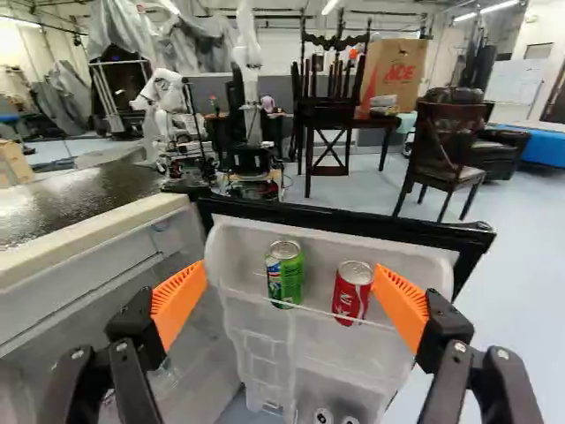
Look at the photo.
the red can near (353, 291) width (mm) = 50
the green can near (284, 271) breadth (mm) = 59
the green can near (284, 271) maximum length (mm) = 103
